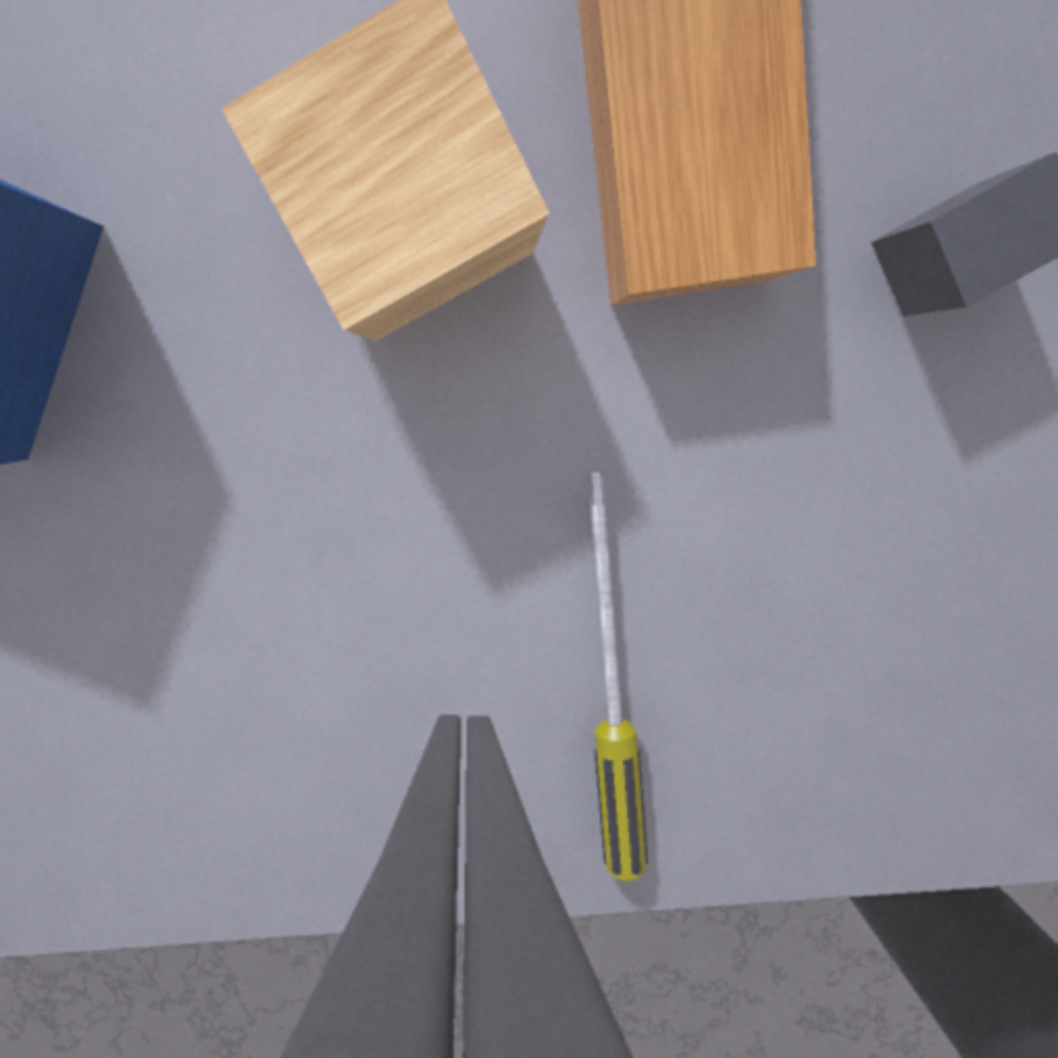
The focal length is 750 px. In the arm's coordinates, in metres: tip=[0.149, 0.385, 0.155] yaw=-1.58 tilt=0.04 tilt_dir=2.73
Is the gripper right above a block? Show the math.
Block: pixel (696, 115)
Spot straight below the gripper: (471, 595)
Gap right in the image ≈ 0.054 m
Gap up in the image ≈ 0.136 m
Image right, in the arm's axes = (cos(yaw), sin(yaw)) = (cos(-1.58), sin(-1.58)) = (-0.009, -1.000)
Image up, in the arm's axes = (-sin(yaw), cos(yaw)) = (1.000, -0.009)
Move = gap right × image right + gap up × image up = 0.054 × (-0.009, -1.000) + 0.136 × (1.000, -0.009) = (0.136, -0.055) m
Target = tip + move = (0.149, 0.385) + (0.136, -0.055) = (0.285, 0.330) m
Distance to move = √(0.136² + (-0.055)²) = 0.147 m
Lined up (within 0.02 m)? 0.147 ≥ 0.02, so no
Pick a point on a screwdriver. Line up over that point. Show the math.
Screwdriver: pixel (615, 727)
Spot straight below the gripper: (471, 595)
Gap right in the image ≈ 0.046 m
Gap up in the image ≈ -0.040 m
Image right, in the arm's axes = (cos(yaw), sin(yaw)) = (cos(-1.58), sin(-1.58)) = (-0.009, -1.000)
Image up, in the arm's axes = (-sin(yaw), cos(yaw)) = (1.000, -0.009)
Move = gap right × image right + gap up × image up = 0.046 × (-0.009, -1.000) + (-0.040) × (1.000, -0.009) = (-0.040, -0.046) m
Target = tip + move = (0.149, 0.385) + (-0.040, -0.046) = (0.109, 0.339) m
Distance to move = √((-0.040)² + (-0.046)²) = 0.061 m
Lined up to begin with (within 0.02 m)? 0.061 ≥ 0.02, so no
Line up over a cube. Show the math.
Cube: pixel (392, 165)
Spot straight below the gripper: (471, 595)
Gap right in the image ≈ -0.019 m
Gap up in the image ≈ 0.116 m
Image right, in the arm's axes = (cos(yaw), sin(yaw)) = (cos(-1.58), sin(-1.58)) = (-0.009, -1.000)
Image up, in the arm's axes = (-sin(yaw), cos(yaw)) = (1.000, -0.009)
Move = gap right × image right + gap up × image up = -0.019 × (-0.009, -1.000) + 0.116 × (1.000, -0.009) = (0.116, 0.018) m
Target = tip + move = (0.149, 0.385) + (0.116, 0.018) = (0.265, 0.403) m
Distance to move = √(0.116² + 0.018²) = 0.117 m
Lined up to begin with (within 0.02 m)? 0.117 ≥ 0.02, so no
